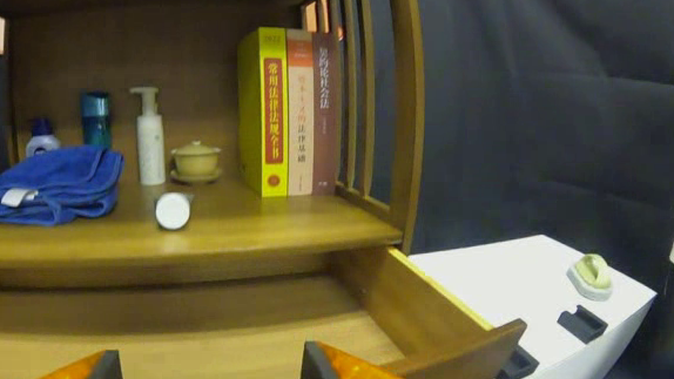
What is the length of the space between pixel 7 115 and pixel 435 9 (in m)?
1.214

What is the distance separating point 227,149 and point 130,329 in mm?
429

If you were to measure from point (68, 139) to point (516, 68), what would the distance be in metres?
1.447

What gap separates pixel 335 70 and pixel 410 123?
0.215 metres

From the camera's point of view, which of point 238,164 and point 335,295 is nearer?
point 335,295

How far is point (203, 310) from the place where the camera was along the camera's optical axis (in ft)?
1.460

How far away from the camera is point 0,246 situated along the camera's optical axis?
0.952 feet

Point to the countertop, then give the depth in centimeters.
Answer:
(257,231), 42.0 centimeters

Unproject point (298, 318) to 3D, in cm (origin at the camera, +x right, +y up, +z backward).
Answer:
(-4.1, -18.7, -46.5)

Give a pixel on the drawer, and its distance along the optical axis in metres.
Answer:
(200, 332), 0.402 metres

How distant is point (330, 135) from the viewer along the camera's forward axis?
0.597 metres

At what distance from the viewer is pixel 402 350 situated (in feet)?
1.339

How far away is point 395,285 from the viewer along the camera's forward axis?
0.431 m

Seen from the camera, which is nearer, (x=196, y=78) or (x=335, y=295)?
(x=335, y=295)

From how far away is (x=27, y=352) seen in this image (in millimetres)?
282

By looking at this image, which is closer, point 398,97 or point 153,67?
point 398,97

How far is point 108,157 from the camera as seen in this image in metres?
0.479

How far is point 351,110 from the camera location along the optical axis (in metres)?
0.558

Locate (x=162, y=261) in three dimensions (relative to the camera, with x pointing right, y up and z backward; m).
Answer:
(-0.165, -0.080, -0.337)
